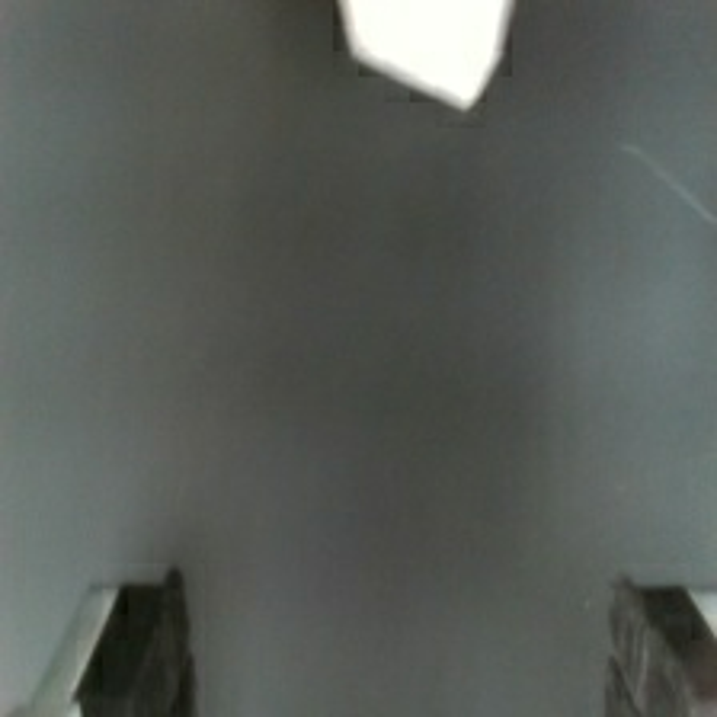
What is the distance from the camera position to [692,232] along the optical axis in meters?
0.125

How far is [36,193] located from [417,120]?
0.104 metres

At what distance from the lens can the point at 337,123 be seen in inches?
5.13

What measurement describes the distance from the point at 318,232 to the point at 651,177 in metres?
0.083

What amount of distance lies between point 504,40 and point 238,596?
0.354ft

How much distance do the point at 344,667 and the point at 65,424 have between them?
86 mm

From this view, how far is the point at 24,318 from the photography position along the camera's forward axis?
5.54 inches

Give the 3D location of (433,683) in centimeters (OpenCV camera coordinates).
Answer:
(1.9, 5.0, 13.6)

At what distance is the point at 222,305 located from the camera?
13.5 centimetres

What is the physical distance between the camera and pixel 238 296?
0.442 feet

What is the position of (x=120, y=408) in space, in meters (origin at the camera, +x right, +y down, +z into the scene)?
(-0.067, 0.009, 0.139)

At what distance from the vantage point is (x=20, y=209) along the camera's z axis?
0.139m

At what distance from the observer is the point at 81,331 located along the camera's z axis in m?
0.139

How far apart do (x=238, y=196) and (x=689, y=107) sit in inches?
4.47

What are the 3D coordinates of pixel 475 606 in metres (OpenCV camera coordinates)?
(0.030, 0.038, 0.134)

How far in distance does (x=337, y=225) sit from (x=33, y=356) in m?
0.088

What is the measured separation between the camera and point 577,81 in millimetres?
125

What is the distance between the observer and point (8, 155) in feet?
0.455
